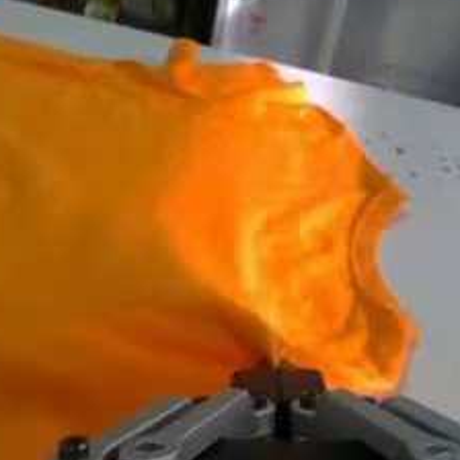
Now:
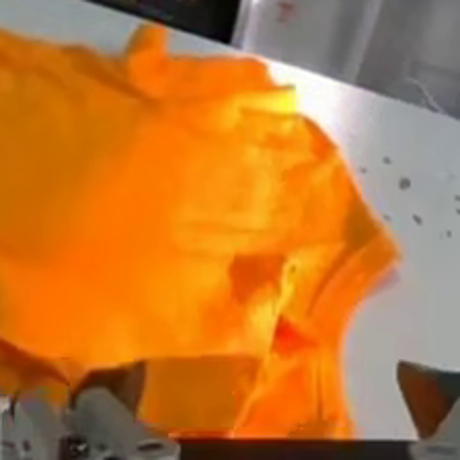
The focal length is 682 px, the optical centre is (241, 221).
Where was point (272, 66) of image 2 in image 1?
[278, 68]
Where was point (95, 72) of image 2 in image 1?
[146, 80]
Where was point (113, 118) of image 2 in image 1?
[171, 114]
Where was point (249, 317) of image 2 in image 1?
[310, 242]
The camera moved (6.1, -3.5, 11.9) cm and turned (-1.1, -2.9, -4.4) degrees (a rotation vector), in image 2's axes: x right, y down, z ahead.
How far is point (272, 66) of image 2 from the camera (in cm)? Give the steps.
Match in image 1: (278, 68)
Lens distortion: small
With the camera's turn undone = (278, 68) rotated by (1.1, 2.9, 4.4) degrees = (325, 58)
Parallax in x = 325 − 272 = 53 px
Pixels from centre = 325 − 241 = 84 px
Depth = (focal length × move right − pixels from centre × move ahead) ÷ parallax = (682 × 6.1 − 84 × 11.9) ÷ 53 = (4160.2 − 999.6) ÷ 53 = 3160.6 ÷ 53 = 59.6 cm
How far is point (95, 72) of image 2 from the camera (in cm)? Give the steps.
Match in image 1: (146, 80)
Lens distortion: small
With the camera's turn undone = (146, 80) rotated by (1.1, 2.9, 4.4) degrees = (192, 62)
Parallax in x = 192 − 95 = 97 px
Pixels from centre = 192 − 241 = -49 px
Depth = (focal length × move right − pixels from centre × move ahead) ÷ parallax = (682 × 6.1 − (-49) × 11.9) ÷ 97 = (4160.2 − (-583.1)) ÷ 97 = 4743.3 ÷ 97 = 48.9 cm
